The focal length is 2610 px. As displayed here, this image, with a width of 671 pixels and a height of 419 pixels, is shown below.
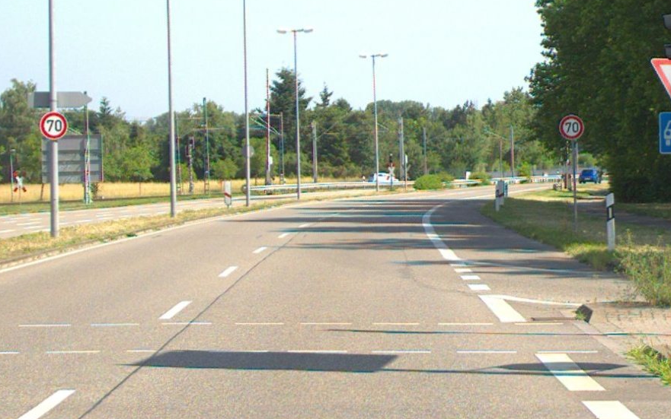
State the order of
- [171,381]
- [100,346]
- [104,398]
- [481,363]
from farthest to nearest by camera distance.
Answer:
[100,346], [481,363], [171,381], [104,398]

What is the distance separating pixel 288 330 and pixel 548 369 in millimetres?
5101

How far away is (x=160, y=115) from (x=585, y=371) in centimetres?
3785

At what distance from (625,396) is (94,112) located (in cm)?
3978

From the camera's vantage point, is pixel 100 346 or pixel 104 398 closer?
pixel 104 398

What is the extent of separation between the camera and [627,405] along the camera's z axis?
55.5 ft

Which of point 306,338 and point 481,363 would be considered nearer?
point 481,363

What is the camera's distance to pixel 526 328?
2530 centimetres

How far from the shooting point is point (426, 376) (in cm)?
1938

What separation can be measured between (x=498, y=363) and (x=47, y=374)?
3.59 meters

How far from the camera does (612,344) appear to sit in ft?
73.6

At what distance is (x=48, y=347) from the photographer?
73.7 ft

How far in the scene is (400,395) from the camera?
17619mm

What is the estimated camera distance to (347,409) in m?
16.8

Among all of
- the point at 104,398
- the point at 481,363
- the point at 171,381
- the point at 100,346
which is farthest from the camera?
the point at 100,346

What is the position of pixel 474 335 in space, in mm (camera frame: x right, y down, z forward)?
(1279, 1160, 24126)

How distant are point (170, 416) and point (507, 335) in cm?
829

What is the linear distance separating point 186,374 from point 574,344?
4.57 m

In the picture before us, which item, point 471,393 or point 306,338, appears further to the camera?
point 306,338

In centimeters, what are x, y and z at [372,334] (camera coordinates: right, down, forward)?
(34, 115, 2420)

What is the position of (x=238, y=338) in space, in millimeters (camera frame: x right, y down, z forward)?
(-874, 1159, 23542)

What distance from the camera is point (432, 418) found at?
16.1m

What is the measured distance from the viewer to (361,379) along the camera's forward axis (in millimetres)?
18999
